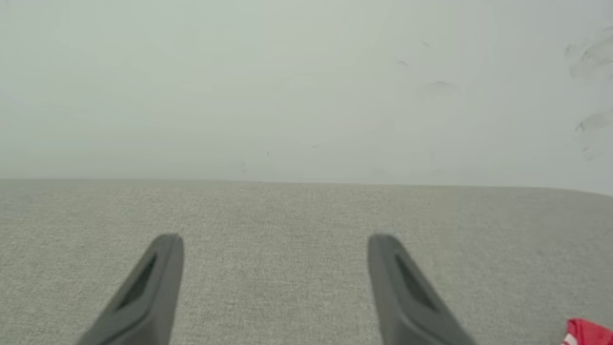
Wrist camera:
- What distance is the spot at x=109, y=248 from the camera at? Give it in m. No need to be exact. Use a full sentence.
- The spot at x=109, y=248 lies at roughly 0.39 meters from the camera.
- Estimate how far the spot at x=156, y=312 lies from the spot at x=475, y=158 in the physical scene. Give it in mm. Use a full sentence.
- The segment joining the spot at x=475, y=158 and the spot at x=156, y=312 has a length of 647 millimeters.
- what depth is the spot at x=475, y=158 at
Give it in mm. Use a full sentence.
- The camera is separated from the spot at x=475, y=158 by 672 millimeters.
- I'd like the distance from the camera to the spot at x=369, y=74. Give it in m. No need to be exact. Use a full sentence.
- Measured from the camera, the spot at x=369, y=74 is 0.63 meters away.
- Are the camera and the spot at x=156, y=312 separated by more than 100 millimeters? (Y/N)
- N.
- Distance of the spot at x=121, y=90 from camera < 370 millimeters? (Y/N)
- N.
